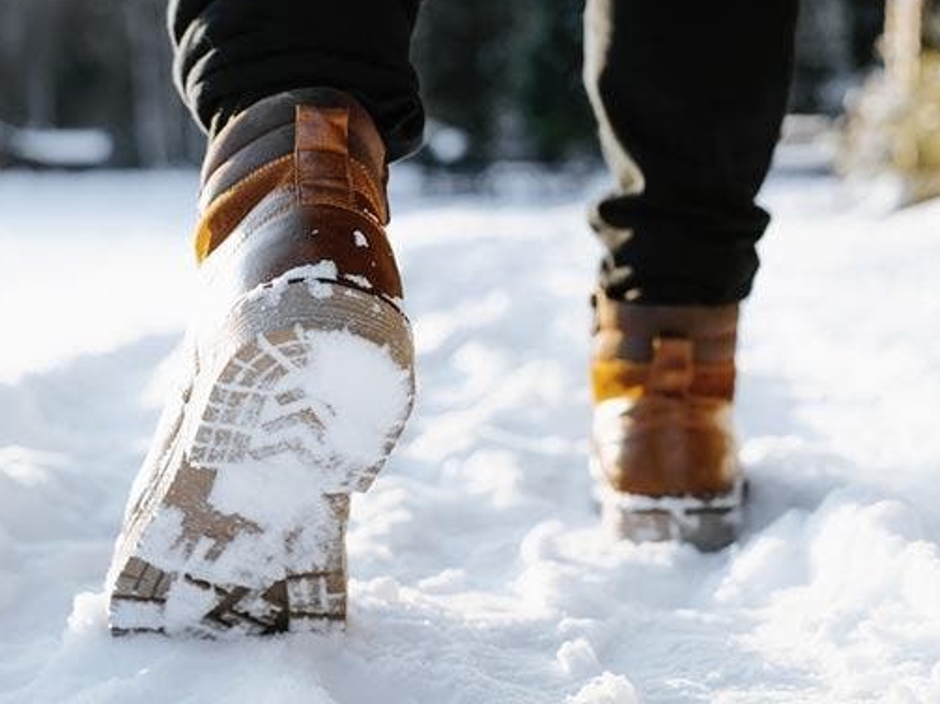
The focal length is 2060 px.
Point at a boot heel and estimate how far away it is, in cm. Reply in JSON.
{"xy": [673, 518], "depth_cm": 133.7}
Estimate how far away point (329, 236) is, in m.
1.043
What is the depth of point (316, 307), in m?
1.006
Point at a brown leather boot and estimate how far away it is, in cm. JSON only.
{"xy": [273, 381], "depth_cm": 100.6}
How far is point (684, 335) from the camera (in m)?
1.356
